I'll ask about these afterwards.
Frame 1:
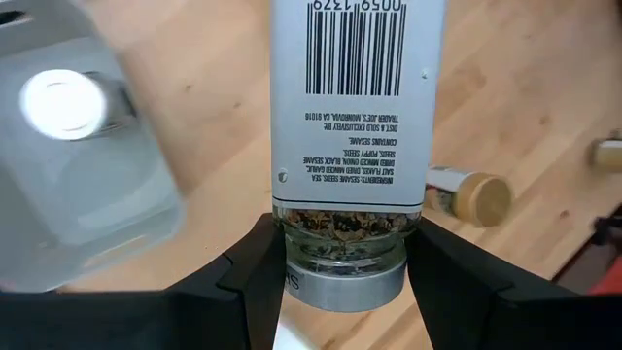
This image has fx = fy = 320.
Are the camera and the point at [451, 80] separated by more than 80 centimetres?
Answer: No.
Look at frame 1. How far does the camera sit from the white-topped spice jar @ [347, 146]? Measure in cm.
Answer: 8.4 centimetres.
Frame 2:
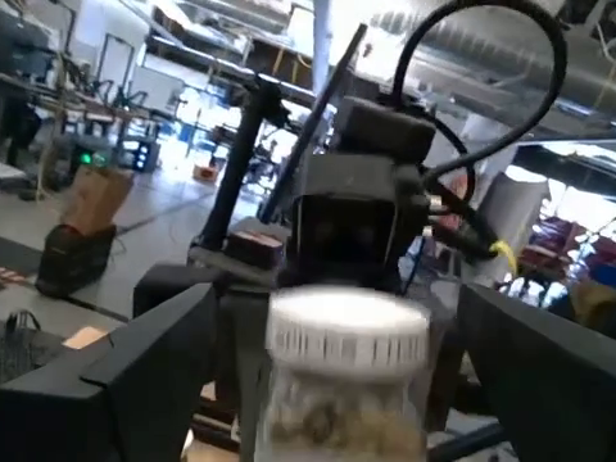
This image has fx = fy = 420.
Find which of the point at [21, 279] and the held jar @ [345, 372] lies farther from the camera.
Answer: The point at [21, 279].
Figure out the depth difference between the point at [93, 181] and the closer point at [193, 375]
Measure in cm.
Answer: 218.0 centimetres.
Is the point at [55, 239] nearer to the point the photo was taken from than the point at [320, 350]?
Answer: No.
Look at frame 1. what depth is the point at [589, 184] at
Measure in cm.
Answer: 54.8 centimetres.
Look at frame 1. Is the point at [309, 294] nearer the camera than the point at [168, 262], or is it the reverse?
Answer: The point at [309, 294].
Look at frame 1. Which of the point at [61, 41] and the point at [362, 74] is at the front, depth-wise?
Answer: The point at [362, 74].
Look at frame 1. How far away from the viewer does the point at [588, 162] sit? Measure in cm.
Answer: 53.9 centimetres.
